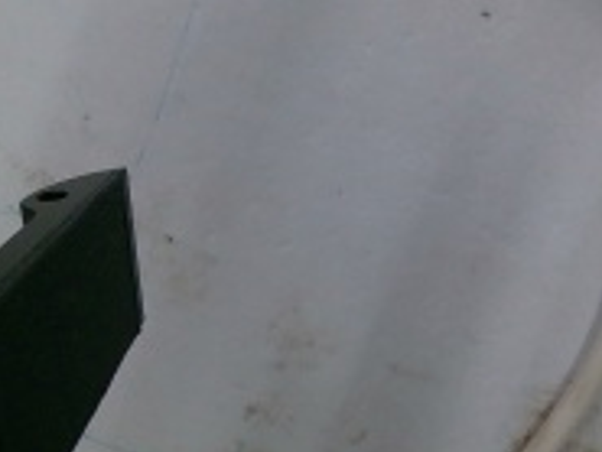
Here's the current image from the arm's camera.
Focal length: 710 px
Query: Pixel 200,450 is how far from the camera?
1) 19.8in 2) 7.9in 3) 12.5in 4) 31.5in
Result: 2
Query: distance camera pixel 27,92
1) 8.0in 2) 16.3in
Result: 1
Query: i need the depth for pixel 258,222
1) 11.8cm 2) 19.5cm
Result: 2
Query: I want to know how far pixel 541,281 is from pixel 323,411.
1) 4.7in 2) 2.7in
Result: 2
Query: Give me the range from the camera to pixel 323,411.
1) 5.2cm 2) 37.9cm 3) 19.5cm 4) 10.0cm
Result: 3
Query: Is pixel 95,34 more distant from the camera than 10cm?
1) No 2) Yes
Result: 2
